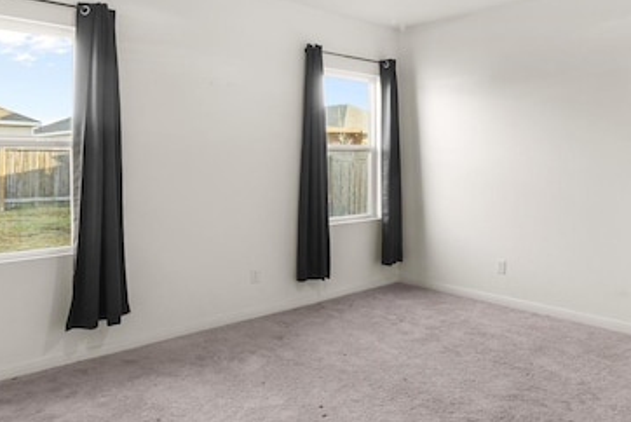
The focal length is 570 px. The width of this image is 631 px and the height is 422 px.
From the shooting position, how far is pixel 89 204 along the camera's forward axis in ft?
11.7

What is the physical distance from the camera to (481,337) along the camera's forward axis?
4.06 m

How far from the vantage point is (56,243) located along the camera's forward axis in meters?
3.66

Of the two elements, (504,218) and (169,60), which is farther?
(504,218)

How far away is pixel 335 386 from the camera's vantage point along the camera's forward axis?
330 cm

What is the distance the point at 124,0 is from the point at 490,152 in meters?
3.13

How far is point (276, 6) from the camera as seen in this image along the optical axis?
4516 mm

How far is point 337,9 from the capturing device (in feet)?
15.7

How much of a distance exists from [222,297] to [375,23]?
2882mm

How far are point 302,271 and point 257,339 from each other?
851 mm

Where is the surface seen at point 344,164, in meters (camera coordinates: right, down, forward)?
(0.28, -0.45, 5.37)

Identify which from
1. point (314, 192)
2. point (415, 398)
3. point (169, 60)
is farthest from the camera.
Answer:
point (314, 192)

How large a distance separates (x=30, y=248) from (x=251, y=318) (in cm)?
170

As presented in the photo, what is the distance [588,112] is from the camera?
164 inches

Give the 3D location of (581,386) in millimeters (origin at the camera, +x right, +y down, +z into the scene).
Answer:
(1499, 977, 3206)

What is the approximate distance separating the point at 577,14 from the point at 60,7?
12.0 ft

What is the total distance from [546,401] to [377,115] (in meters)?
3.19

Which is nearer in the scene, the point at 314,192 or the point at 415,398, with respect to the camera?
the point at 415,398

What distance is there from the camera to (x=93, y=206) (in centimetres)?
356

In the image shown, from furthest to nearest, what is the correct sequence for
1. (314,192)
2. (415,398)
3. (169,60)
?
(314,192) → (169,60) → (415,398)

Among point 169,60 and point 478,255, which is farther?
point 478,255

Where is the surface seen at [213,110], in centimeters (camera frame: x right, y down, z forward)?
(-75, -75, 422)

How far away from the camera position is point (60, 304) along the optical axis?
365 cm
